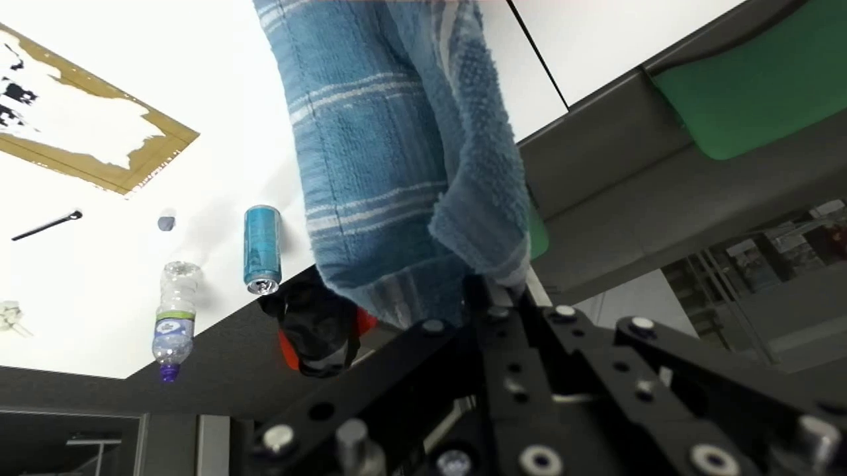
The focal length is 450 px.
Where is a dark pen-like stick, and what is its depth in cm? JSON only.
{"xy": [75, 215], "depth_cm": 79.6}
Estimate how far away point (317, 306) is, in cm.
134.5
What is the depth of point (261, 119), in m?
0.71
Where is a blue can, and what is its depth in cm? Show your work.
Position in the image: (263, 220)
Edge pixels: (262, 205), (262, 295)
Apparent size = 295 − 205 = 90 px
Actual size ≈ 17.4 cm
Depth = focal length × actual size / apparent size = 450 × 17.4 / 90 = 87.0 cm
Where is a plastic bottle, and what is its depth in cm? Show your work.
Position in the image: (180, 273)
Edge pixels: (167, 382), (183, 262)
Apparent size = √((183 − 167)² + (382 − 262)²) = 121 px
Actual size ≈ 25.0 cm
Depth = focal length × actual size / apparent size = 450 × 25.0 / 121 = 93.0 cm
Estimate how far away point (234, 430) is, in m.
4.54
